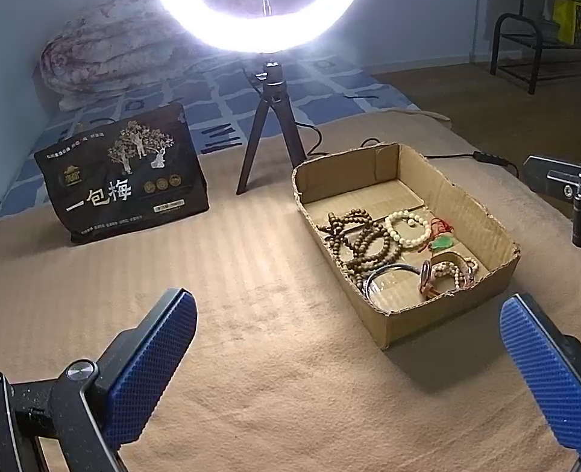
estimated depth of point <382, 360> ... 33.4 cm
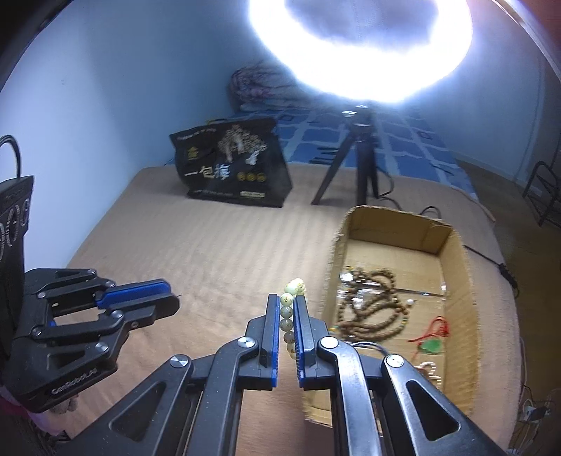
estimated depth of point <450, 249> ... 24.0 cm
